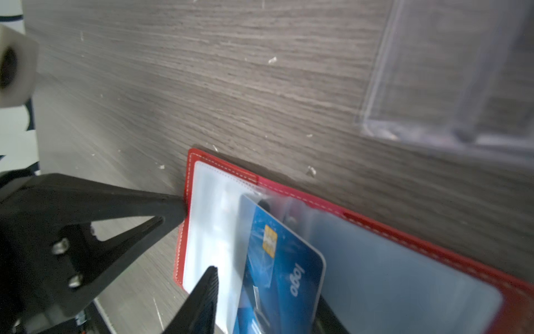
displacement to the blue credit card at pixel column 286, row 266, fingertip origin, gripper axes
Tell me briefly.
Looks like 13 millimeters right, 21 millimeters up and 11 millimeters back.

